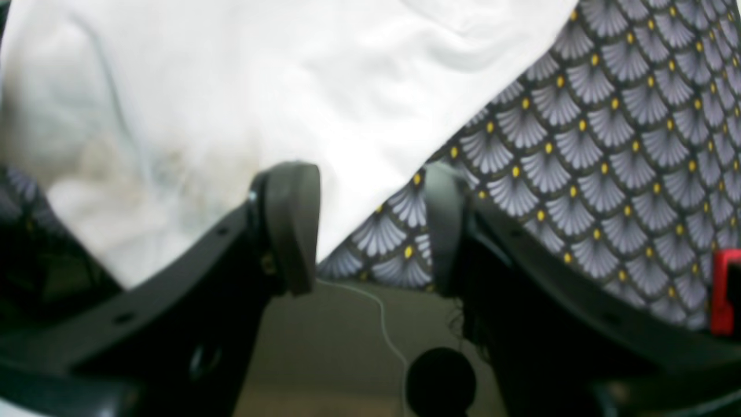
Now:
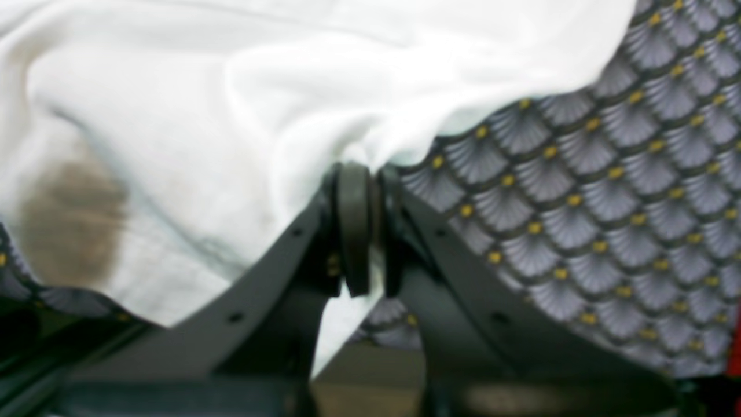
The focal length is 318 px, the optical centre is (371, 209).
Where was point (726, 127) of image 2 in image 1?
[683, 91]
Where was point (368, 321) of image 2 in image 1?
[368, 252]
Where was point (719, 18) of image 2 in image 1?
out of view
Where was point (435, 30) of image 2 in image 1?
out of view
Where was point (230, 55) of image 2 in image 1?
out of view
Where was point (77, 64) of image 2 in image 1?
out of view
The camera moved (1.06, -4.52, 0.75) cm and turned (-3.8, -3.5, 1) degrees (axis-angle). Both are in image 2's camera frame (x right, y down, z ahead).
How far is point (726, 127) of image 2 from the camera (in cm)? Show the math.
Match in image 1: (683, 91)
Lens distortion: too large to triangulate
Depth ≈ 17.2 cm
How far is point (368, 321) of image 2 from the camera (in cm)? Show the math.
Match in image 1: (368, 252)
Lens distortion: small
Corrected for the turn = (368, 252) rotated by (3.8, 3.5, -1) degrees = (388, 231)
Shift in y = 231 − 321 = -90 px
Pixels from centre = 231 − 209 = 22 px
Depth = (focal length × move down − pixels from centre × move ahead) / shift = (318 × (-4.52) − 22 × 0.75) / (-90) = (-1437.36 − 16.5) / (-90) = -1453.86 / (-90) = 16.2 cm
